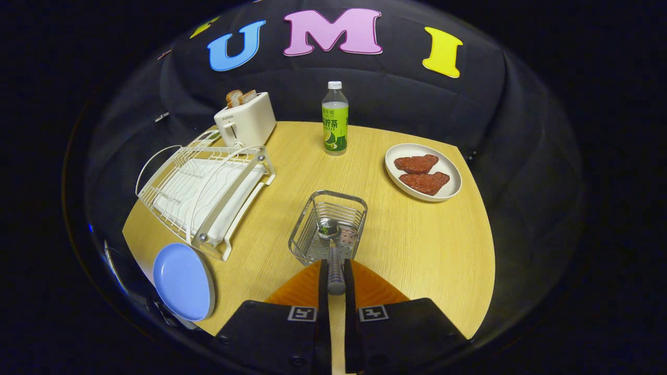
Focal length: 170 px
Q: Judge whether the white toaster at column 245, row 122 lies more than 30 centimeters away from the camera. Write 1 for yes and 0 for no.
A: 1
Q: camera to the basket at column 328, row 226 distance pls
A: Around 28.1 centimeters.
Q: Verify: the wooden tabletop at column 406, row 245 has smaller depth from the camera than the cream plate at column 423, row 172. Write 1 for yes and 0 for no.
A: 1
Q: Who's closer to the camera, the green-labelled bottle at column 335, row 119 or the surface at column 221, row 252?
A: Closer: the surface at column 221, row 252
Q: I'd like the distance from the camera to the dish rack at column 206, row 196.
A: It's 32.1 centimeters away.
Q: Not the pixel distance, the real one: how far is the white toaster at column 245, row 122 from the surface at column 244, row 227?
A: It comes to 29.8 centimeters.
